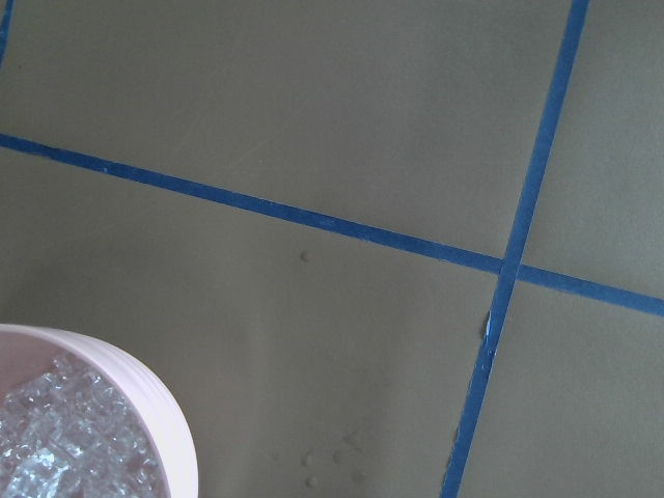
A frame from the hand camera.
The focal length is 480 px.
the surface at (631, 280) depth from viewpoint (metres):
0.29
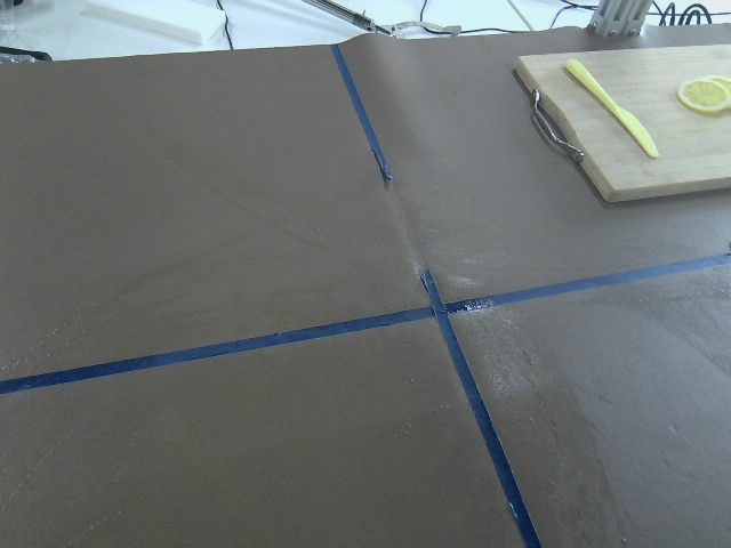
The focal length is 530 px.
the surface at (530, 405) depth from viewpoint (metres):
0.40
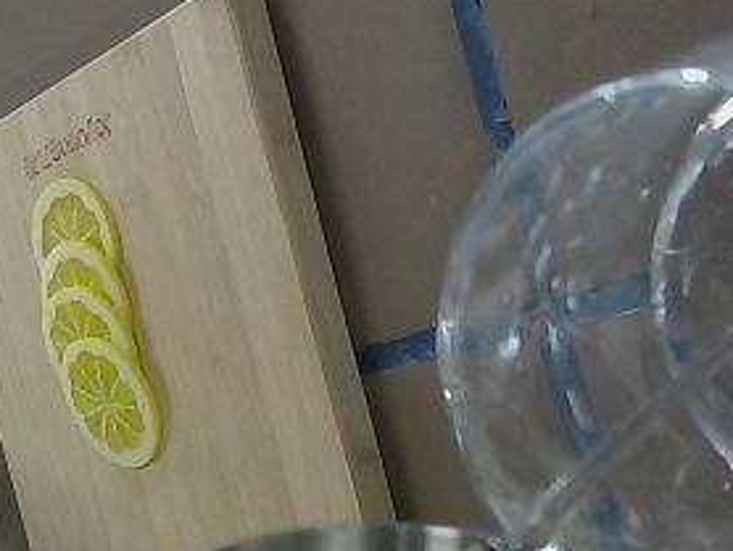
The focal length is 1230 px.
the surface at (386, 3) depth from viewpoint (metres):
0.41
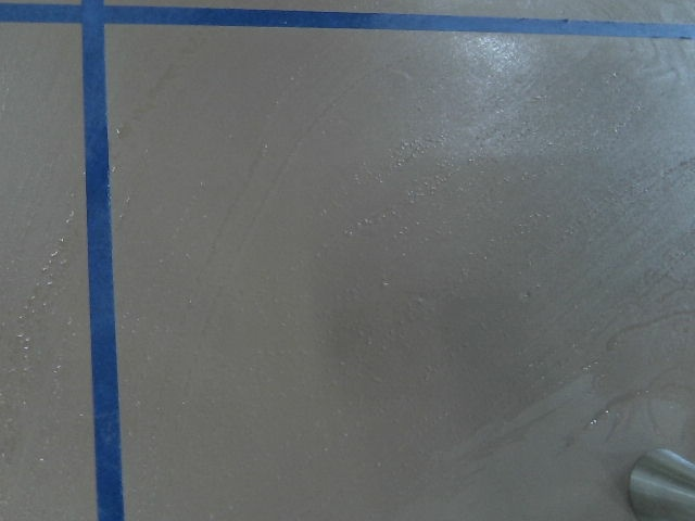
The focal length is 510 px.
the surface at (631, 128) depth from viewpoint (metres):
0.30
